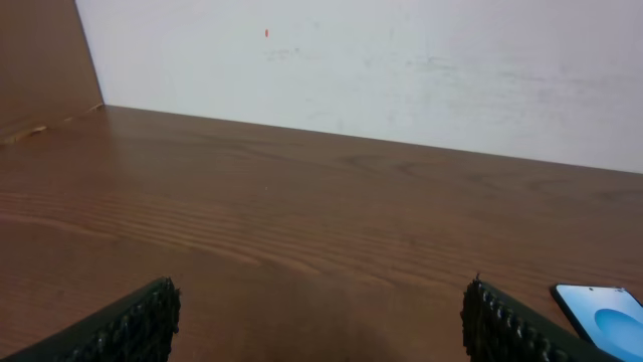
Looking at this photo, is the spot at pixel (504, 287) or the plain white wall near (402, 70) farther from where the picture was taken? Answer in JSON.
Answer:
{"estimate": "plain white wall near (402, 70)"}
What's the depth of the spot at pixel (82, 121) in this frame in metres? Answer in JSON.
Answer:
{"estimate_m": 0.592}
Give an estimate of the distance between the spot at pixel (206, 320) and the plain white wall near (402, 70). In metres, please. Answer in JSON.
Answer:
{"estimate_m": 0.469}
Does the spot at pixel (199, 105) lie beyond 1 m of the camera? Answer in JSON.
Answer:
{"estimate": false}
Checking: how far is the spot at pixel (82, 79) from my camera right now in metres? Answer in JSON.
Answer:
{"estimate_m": 0.607}
